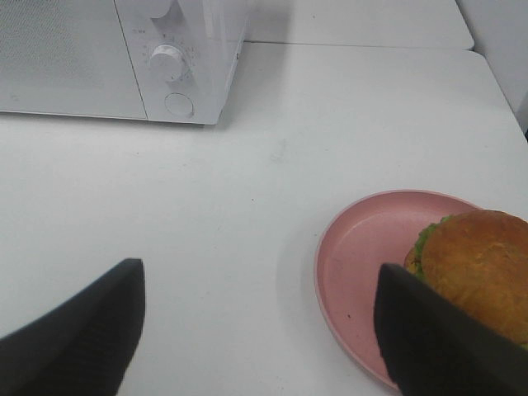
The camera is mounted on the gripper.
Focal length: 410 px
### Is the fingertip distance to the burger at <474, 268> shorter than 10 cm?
Nope.

